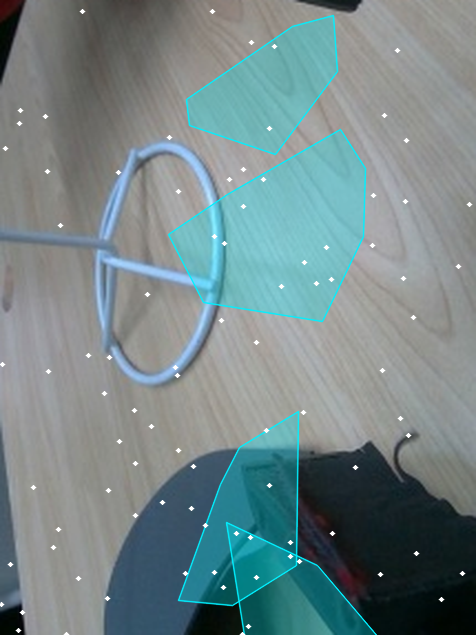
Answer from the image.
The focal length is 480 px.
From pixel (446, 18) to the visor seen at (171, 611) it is eight inches.
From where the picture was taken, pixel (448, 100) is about six inches away.
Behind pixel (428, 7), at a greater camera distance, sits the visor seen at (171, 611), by one inch.
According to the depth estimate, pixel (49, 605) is sixteen inches from the camera.
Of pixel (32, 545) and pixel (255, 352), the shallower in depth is pixel (255, 352).
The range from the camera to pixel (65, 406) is fifteen inches.
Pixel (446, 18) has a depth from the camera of six inches.
